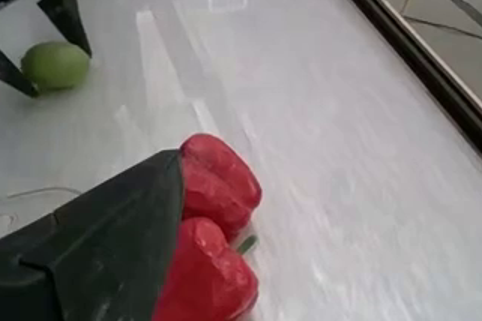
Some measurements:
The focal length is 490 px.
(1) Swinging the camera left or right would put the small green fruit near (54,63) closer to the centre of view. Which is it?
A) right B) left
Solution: B) left
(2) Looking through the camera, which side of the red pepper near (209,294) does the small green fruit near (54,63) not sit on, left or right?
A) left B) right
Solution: B) right
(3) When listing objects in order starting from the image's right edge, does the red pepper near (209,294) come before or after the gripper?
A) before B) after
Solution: B) after
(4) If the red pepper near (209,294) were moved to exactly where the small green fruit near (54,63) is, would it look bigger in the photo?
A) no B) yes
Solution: A) no
